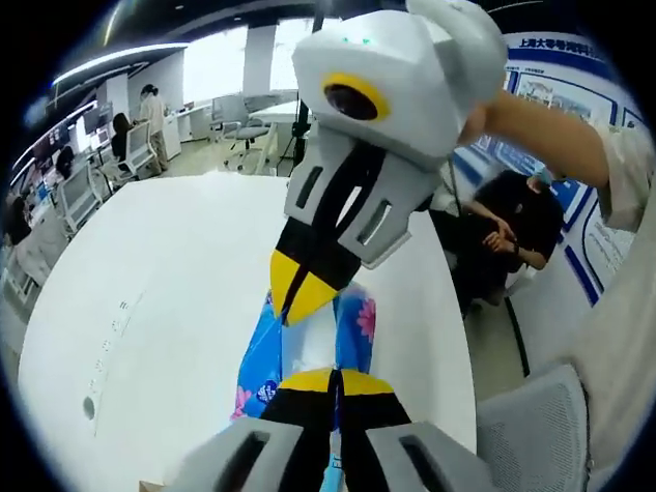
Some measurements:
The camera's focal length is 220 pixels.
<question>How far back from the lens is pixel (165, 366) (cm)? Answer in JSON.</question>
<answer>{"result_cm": 20.5}</answer>
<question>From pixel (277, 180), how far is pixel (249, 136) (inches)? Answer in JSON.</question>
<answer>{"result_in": 82.2}</answer>
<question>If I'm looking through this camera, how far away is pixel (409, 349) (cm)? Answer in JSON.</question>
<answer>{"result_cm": 26.7}</answer>
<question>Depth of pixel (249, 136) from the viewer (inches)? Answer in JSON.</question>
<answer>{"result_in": 86.2}</answer>
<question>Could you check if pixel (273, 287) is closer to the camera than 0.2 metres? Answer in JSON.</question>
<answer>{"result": true}</answer>
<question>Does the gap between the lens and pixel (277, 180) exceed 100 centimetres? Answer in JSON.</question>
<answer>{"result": false}</answer>
